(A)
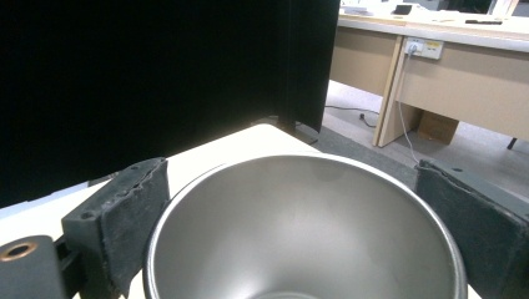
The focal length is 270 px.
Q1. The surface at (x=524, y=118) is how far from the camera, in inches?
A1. Roughly 45.9 inches.

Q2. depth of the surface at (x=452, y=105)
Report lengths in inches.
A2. It's roughly 53.5 inches from the lens.

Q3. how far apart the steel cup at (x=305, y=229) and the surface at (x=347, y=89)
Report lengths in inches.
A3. Approximately 108.3 inches.

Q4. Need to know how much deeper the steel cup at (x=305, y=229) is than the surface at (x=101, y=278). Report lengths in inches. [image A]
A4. That's about 2.0 inches.

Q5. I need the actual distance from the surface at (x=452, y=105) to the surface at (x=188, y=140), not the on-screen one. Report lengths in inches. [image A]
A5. Roughly 51.2 inches in a straight line.

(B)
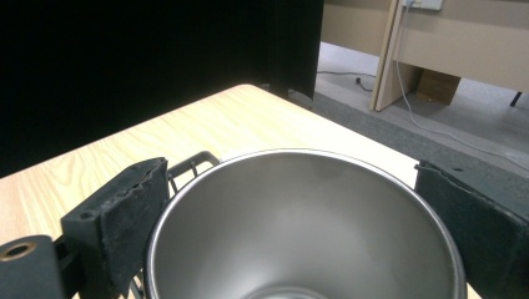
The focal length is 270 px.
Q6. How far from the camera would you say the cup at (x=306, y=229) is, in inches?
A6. Close to 4.3 inches.

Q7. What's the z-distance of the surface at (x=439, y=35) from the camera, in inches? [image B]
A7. It's 49.7 inches away.

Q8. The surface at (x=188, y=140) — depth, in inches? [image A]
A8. 43.9 inches from the camera.

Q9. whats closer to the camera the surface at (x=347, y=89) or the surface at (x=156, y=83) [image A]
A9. It's the surface at (x=156, y=83).

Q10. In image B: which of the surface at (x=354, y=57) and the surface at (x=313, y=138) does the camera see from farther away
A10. I think the surface at (x=354, y=57).

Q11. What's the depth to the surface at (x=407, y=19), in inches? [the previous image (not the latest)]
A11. Maybe 56.6 inches.

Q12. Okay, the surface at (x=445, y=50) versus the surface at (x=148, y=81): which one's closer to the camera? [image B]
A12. Looks like the surface at (x=148, y=81).

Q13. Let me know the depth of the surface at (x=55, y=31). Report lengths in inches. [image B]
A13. Close to 28.0 inches.

